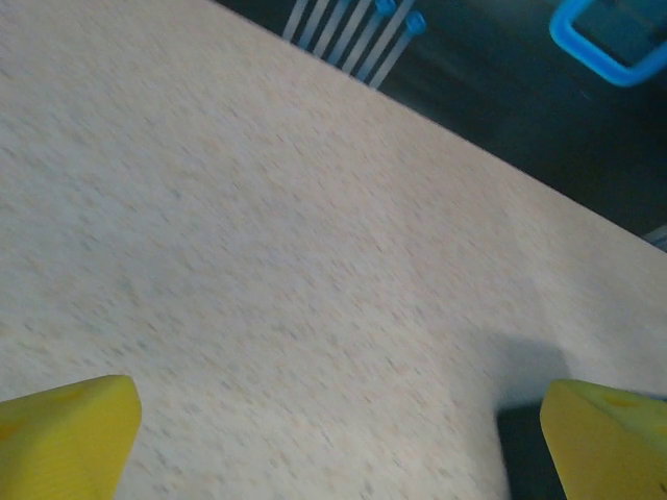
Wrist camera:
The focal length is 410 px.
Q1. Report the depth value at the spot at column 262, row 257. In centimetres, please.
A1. 29.6 centimetres.

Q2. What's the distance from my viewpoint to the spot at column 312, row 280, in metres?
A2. 0.307 metres.

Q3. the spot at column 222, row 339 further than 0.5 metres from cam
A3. Nope.

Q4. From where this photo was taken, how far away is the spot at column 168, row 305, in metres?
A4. 0.249 metres.

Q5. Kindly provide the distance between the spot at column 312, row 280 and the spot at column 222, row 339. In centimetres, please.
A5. 8.2 centimetres.

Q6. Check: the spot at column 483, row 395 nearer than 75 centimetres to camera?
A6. Yep.

